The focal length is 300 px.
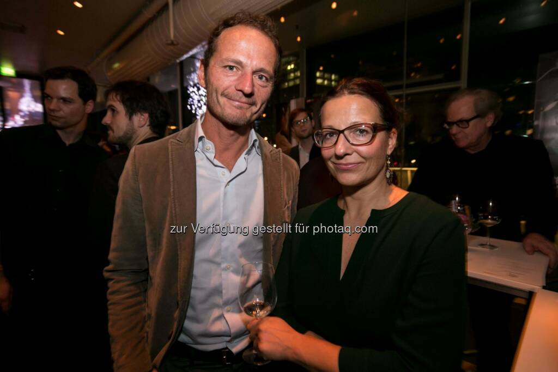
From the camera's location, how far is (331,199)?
1445mm

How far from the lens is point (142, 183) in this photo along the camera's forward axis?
1308 mm

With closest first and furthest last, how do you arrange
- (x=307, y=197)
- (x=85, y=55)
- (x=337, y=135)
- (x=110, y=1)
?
(x=337, y=135) → (x=307, y=197) → (x=110, y=1) → (x=85, y=55)

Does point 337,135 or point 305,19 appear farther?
point 305,19

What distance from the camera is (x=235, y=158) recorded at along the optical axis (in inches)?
59.4

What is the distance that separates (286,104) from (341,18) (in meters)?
1.68

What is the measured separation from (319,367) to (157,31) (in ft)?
16.7

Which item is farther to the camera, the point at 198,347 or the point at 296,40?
the point at 296,40

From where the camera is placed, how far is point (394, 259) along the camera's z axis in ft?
3.45

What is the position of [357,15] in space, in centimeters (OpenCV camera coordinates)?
(128, -277, 481)

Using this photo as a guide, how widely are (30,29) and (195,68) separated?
10.3 feet

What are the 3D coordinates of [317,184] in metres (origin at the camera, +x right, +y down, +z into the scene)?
(0.31, -0.01, 2.38)

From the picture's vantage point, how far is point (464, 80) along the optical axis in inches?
173

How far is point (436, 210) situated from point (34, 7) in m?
5.91

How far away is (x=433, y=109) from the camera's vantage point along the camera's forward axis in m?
4.85

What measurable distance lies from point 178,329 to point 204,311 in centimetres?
13

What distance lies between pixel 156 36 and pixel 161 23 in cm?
27

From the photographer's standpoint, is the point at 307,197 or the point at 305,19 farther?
the point at 305,19

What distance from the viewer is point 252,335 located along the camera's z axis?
1.16 metres

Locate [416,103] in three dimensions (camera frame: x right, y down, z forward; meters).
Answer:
(2.32, -1.39, 4.99)

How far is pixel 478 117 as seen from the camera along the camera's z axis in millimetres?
2623

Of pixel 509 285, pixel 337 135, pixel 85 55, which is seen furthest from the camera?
pixel 85 55

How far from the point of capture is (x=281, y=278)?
4.41ft
